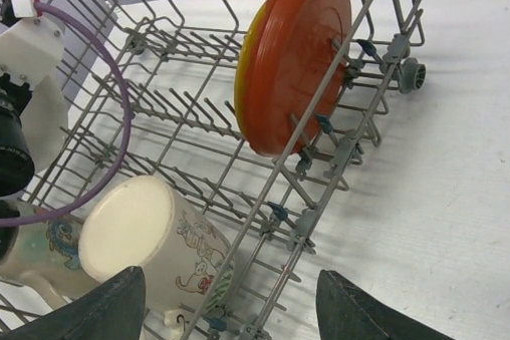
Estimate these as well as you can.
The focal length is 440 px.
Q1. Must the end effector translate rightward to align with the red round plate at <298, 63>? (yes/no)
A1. yes

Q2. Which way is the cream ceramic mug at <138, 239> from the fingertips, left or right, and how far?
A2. Should be 7.8 centimetres left.

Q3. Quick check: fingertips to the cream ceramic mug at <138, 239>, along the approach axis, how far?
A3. About 13.5 centimetres.

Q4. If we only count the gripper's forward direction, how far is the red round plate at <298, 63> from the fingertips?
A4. That'd be 23.5 centimetres.

